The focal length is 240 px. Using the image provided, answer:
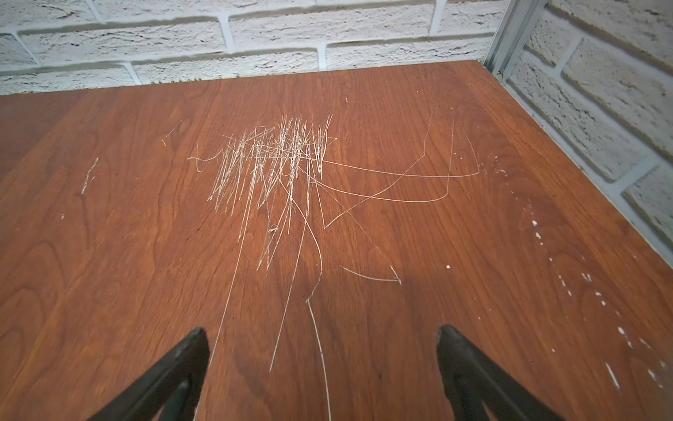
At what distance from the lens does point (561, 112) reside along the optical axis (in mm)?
305

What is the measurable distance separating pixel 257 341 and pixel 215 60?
40.3cm

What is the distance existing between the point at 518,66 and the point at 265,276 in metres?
0.464

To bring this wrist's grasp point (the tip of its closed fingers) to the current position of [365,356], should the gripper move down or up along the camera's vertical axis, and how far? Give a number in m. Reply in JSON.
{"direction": "down", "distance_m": 0.035}

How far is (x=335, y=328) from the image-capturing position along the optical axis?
0.155m

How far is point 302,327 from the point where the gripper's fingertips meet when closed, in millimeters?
68

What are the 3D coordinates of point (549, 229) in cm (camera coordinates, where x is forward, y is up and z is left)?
(18.9, -1.6, -17.9)

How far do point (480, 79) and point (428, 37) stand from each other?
11.1cm

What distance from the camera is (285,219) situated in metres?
0.207

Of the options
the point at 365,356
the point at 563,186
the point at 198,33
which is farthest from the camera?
the point at 198,33

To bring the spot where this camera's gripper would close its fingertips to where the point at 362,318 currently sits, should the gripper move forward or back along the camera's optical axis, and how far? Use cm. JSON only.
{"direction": "forward", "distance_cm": 6.3}

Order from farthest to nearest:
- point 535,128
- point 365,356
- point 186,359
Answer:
point 535,128
point 365,356
point 186,359

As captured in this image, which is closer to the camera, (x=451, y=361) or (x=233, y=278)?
(x=451, y=361)

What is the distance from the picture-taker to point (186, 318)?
164 millimetres

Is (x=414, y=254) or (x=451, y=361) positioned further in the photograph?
(x=414, y=254)

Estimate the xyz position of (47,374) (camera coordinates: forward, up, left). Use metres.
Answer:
(0.150, -0.099, 0.178)

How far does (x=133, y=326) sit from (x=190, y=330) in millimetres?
42

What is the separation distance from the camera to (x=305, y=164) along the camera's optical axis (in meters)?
0.250

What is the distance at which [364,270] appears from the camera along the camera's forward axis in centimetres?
17.7

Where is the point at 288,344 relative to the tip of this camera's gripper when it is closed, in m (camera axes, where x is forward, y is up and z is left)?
(0.056, -0.031, 0.025)

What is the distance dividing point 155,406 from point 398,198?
197 millimetres

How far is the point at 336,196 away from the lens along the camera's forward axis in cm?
22.1

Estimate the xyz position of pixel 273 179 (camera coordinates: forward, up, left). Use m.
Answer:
(0.239, 0.027, 0.054)

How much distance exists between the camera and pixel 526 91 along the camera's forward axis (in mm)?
351

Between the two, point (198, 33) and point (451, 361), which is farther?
point (198, 33)

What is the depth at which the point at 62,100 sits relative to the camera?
14.65 inches

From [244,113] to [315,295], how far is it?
9.66 inches
